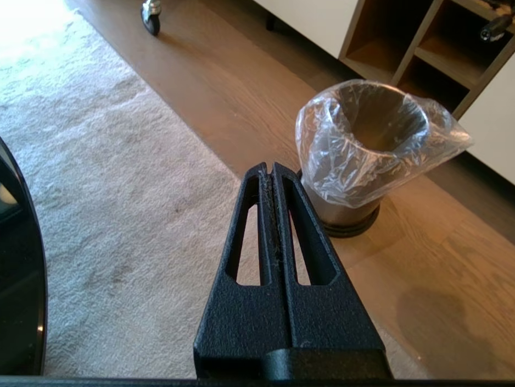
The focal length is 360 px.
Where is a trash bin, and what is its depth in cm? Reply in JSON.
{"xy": [378, 134], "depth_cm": 77.6}
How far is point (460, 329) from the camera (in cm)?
78.1
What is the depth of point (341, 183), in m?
0.641
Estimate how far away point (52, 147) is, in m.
0.975
